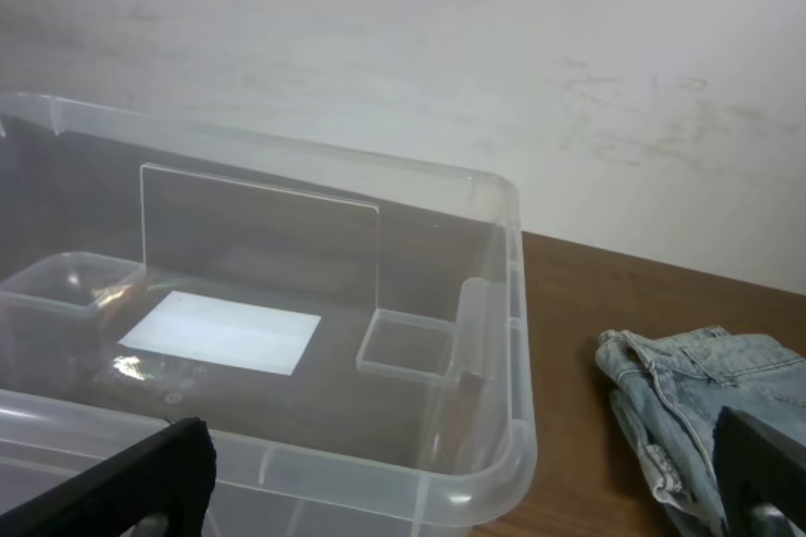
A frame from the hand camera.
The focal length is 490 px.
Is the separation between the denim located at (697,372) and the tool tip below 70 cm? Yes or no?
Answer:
Yes
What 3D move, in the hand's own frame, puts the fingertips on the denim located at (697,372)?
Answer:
Right by 18.7 cm, then down by 14.9 cm, then forward by 22.2 cm
